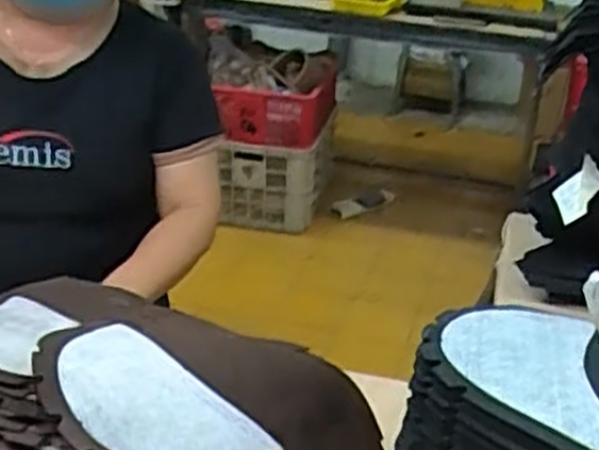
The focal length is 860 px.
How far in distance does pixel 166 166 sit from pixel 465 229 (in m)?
1.532

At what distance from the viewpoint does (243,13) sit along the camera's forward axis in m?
2.066

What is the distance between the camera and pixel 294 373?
2.227ft

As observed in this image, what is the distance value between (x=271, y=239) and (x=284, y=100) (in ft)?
1.193

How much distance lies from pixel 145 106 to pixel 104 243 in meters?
0.176

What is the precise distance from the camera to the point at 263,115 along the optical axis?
2.170 m

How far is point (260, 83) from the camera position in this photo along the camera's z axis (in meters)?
2.214

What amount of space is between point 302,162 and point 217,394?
158.0cm

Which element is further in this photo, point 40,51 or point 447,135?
point 447,135

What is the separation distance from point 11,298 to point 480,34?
5.544 ft

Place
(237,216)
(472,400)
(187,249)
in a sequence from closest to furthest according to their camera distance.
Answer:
(472,400), (187,249), (237,216)

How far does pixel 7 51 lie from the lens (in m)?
1.009

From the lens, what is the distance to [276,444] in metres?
0.620

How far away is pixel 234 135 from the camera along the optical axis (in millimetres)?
2260

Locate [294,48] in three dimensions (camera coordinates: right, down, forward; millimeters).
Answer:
(-11, -439, 2168)

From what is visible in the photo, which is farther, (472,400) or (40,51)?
(40,51)

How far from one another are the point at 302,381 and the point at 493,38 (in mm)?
1727

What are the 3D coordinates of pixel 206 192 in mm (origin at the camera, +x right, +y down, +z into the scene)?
(-112, -40, 1067)

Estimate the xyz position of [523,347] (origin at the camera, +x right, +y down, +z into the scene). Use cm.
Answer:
(13.5, 7.4, 50.3)

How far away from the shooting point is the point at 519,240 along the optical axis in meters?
1.093

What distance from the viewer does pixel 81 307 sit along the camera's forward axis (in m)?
0.776

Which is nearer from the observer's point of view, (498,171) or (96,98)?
(96,98)

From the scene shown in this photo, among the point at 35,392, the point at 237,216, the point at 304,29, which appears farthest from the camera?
the point at 237,216
